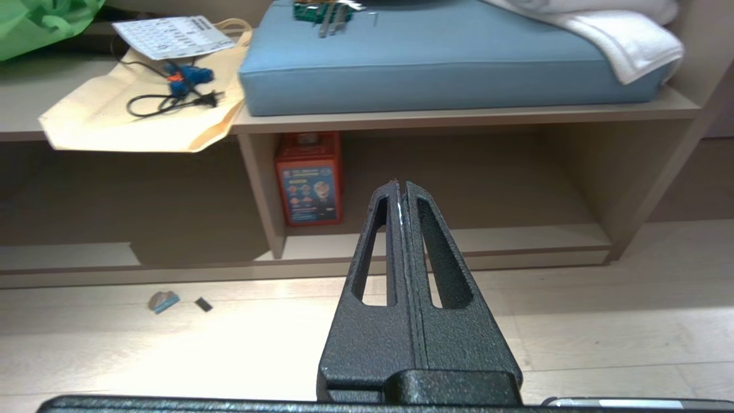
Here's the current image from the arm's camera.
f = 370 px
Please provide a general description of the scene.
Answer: The view shows a low shelving unit standing on a pale floor, with a padded cushion and various items resting on top of it. A red box sits in one of the open compartments, and a few small objects lie on the floor. A black gripper extends into the view from the bottom edge.
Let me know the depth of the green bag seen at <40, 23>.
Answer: 74 cm
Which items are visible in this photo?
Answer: Visible items include a blue cushion, a white towel, a cream bag, a printed sheet, a cable with a plug, a green bag, a red box and a black gripper.
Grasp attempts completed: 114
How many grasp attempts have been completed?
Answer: A total of 114 grasp attempts have been completed.
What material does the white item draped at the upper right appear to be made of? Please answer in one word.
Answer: Fabric.
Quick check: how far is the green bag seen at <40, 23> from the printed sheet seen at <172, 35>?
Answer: 23 cm
